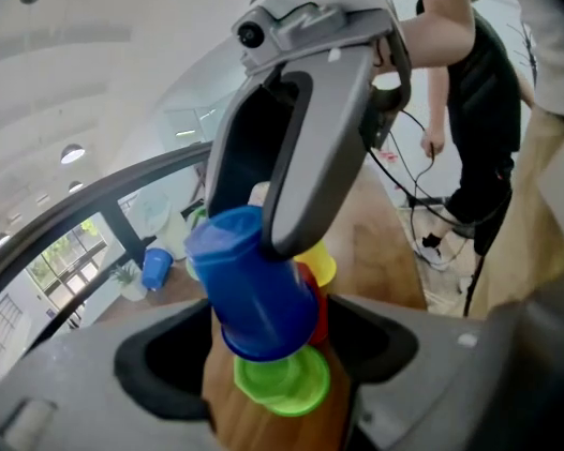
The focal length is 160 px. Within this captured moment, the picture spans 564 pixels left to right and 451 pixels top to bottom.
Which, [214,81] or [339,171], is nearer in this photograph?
[339,171]

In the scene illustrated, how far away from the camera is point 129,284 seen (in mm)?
252

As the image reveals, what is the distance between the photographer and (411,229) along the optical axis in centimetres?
125.2

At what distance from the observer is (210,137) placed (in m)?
3.547

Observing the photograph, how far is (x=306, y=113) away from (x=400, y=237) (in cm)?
27.5

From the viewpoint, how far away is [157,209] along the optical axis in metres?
0.313

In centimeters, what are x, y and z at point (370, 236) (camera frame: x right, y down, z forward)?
(16.0, 2.0, 27.7)

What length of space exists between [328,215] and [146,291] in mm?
414

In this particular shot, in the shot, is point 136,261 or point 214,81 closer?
point 136,261

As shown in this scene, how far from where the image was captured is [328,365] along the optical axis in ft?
0.436

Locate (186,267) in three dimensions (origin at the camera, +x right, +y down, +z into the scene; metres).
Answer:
(-0.227, 0.102, 0.342)

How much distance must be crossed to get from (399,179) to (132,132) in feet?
14.689

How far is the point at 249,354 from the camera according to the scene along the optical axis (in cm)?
8.3

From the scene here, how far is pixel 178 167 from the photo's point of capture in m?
0.533

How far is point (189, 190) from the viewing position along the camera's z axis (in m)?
2.131

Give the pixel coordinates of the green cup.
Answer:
(285, 380)

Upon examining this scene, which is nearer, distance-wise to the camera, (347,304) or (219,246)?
(347,304)

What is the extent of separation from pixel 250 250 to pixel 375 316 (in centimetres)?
6.0
